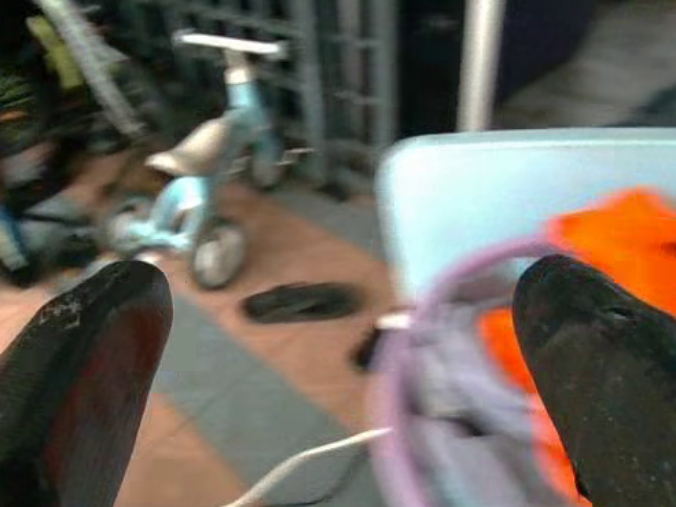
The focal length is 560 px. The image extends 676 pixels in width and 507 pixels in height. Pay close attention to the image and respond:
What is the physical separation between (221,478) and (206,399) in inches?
6.10

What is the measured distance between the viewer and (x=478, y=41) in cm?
113.8

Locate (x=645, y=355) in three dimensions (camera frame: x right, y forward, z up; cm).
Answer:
(3.8, 7.0, -1.3)

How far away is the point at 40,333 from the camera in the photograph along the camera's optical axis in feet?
0.22

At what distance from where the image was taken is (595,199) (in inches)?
17.47

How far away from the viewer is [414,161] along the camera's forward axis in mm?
459

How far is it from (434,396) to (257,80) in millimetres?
1182

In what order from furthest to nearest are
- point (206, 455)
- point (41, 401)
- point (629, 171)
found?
point (206, 455)
point (629, 171)
point (41, 401)

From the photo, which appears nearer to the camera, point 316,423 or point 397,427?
point 397,427

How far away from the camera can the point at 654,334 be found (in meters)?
0.07

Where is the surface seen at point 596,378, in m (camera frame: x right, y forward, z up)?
(0.036, 0.079, -0.017)

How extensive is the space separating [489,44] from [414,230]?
80.0 centimetres

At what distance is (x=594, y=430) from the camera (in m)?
0.08

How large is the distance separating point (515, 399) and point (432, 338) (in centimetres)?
7.0

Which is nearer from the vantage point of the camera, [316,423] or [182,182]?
[316,423]

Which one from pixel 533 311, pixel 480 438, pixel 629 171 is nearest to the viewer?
pixel 533 311

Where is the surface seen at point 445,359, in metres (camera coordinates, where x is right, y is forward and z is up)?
(0.064, 0.335, -0.063)

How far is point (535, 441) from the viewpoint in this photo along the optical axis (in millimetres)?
290

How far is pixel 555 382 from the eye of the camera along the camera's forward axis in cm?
9.1

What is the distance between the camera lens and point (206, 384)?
1039 millimetres

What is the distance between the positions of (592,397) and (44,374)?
0.07 m

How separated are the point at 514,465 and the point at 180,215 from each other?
108.4 centimetres

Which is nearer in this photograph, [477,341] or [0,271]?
[477,341]
